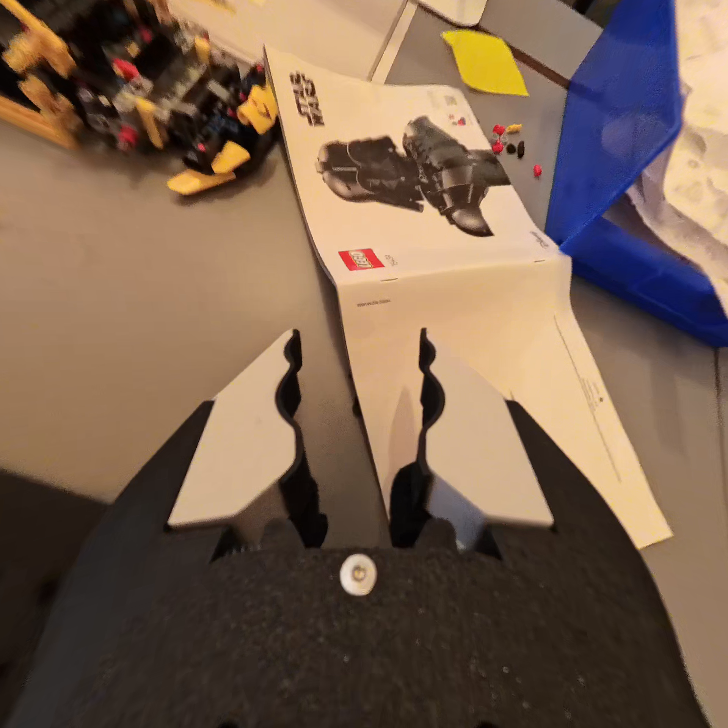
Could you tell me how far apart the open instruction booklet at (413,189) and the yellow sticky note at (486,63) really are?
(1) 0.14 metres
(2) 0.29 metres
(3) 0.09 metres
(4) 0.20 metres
(4)
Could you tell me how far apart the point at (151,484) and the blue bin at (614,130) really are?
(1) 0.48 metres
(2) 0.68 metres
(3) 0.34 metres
(3)
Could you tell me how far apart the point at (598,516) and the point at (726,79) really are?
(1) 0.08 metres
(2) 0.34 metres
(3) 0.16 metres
(2)
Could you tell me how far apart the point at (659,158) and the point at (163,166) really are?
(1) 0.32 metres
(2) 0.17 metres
(1)
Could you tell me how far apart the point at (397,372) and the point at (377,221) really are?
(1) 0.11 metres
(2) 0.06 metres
(1)
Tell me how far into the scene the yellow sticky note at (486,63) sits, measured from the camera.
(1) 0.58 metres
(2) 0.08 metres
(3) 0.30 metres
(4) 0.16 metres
(3)
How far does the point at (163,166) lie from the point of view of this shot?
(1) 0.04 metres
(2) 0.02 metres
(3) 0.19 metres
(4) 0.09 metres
(3)
